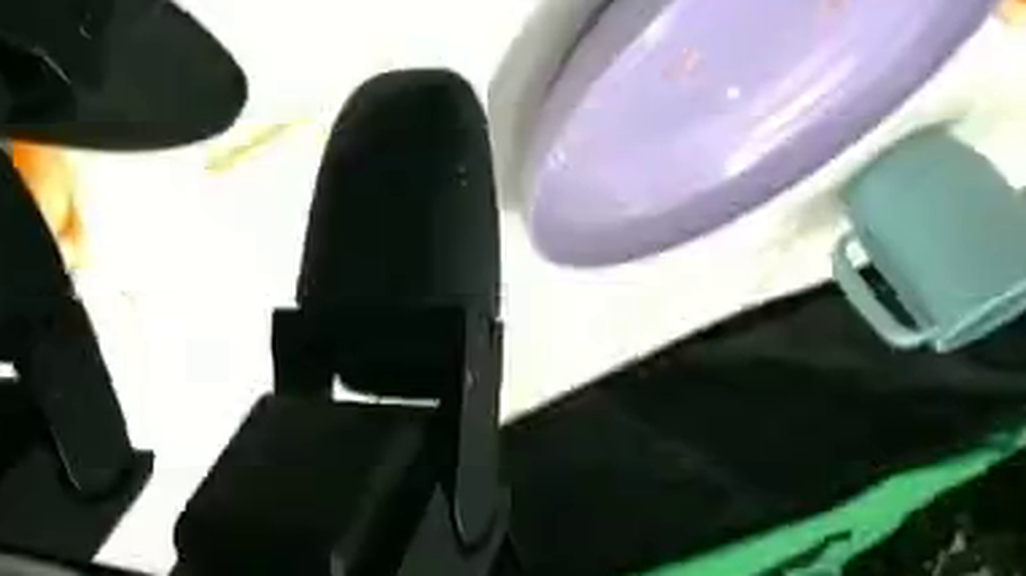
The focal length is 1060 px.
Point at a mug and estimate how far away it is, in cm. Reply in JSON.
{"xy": [938, 248], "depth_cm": 52.3}
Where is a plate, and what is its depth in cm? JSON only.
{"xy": [790, 20], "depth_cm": 36.9}
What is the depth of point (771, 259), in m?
0.604
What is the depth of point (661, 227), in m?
0.431
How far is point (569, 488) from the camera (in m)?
0.981
